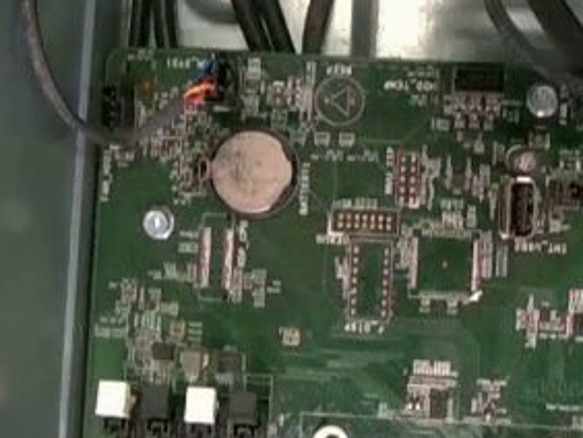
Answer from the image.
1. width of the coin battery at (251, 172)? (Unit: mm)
20 millimeters.
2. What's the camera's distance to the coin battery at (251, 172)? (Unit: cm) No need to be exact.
20 centimeters.
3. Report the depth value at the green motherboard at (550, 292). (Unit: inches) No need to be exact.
8 inches.
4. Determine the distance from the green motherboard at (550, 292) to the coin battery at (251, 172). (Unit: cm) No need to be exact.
8 centimeters.
